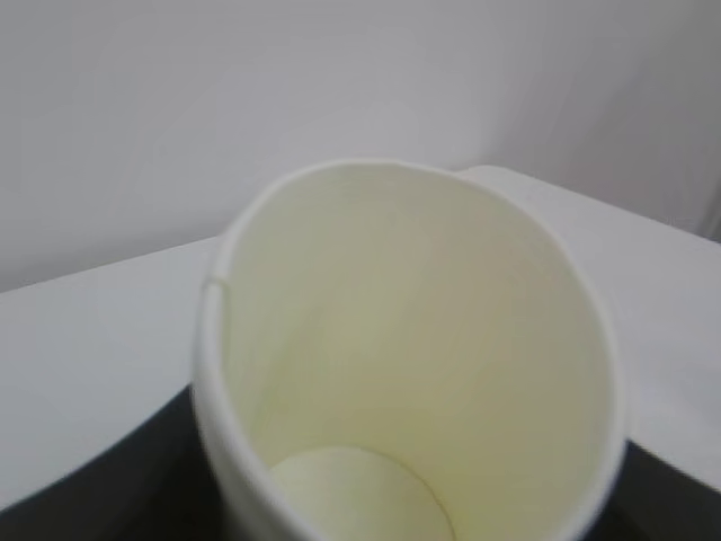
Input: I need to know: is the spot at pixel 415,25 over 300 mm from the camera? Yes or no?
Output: yes
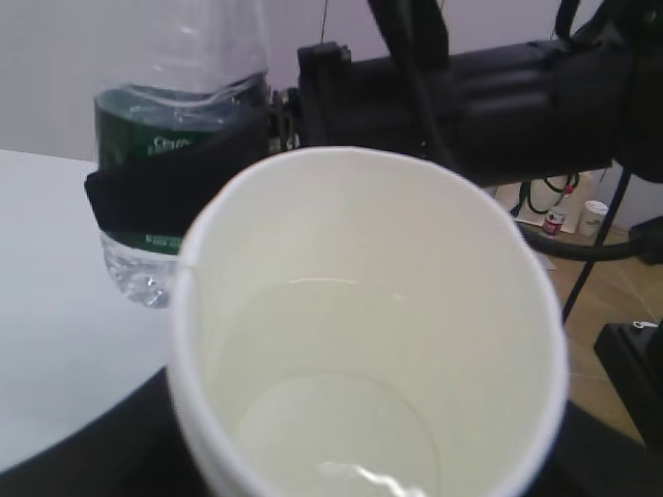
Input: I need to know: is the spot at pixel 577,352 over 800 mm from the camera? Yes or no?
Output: yes
